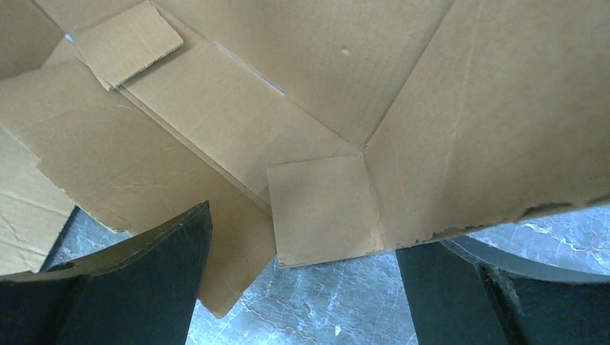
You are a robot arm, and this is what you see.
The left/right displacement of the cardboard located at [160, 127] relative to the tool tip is 0.082 metres left.
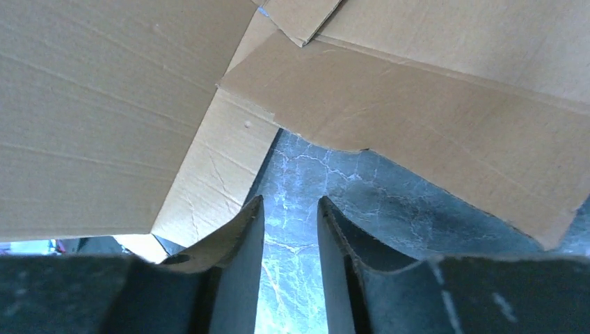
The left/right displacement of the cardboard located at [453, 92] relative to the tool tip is 0.074 metres right.
